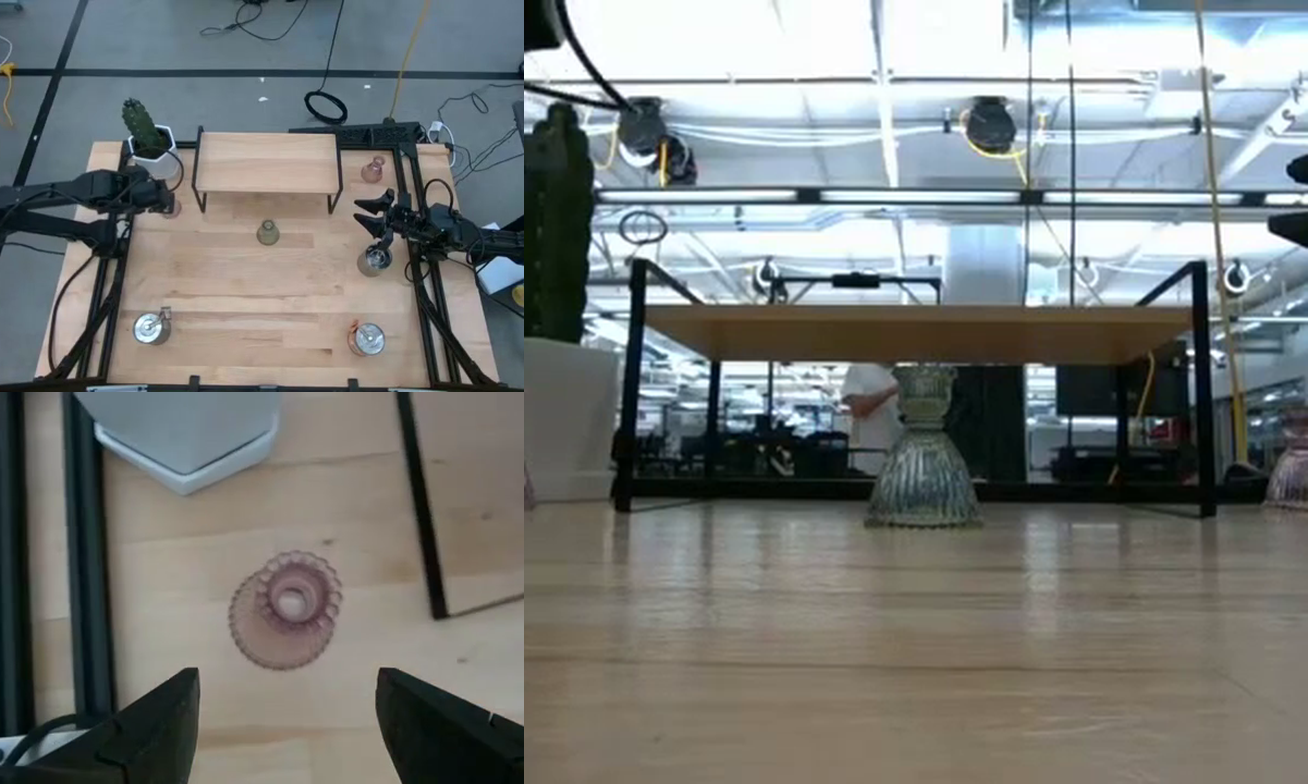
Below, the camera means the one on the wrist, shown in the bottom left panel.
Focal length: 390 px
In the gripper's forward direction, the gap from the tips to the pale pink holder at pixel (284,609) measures 146 mm.
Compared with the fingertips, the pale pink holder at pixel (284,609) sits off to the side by 13 mm to the right.
